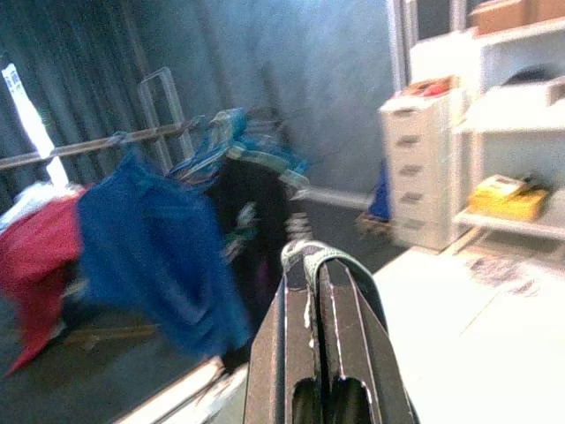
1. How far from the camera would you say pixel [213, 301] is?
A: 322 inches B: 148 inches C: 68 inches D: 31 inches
D
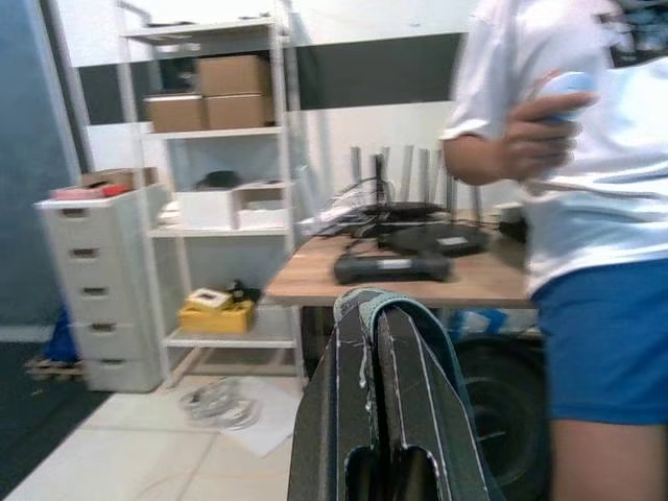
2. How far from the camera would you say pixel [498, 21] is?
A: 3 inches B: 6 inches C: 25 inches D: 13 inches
C
